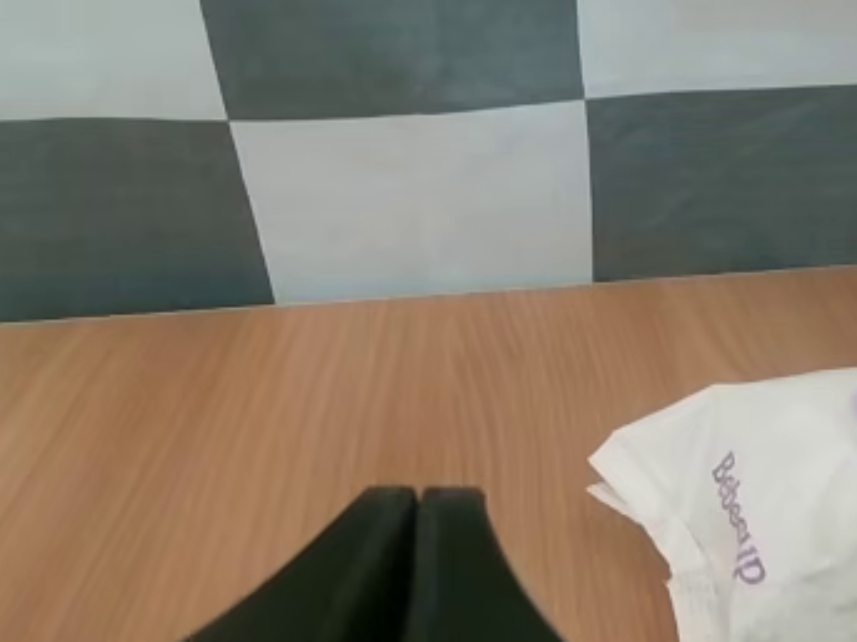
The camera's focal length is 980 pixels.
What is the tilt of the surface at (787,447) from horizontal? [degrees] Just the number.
26
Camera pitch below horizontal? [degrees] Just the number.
31
